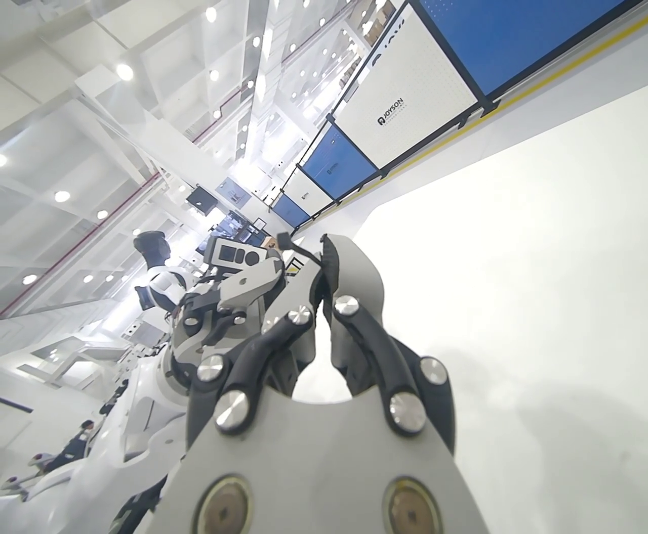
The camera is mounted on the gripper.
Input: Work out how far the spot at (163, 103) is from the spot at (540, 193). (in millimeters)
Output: 5472 mm.
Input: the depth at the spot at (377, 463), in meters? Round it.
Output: 0.05 m.
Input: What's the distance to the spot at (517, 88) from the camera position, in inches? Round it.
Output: 80 in.
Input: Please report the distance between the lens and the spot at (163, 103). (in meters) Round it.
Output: 3.90 m.
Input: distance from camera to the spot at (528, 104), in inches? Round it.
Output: 68 in.
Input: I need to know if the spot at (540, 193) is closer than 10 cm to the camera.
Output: No.
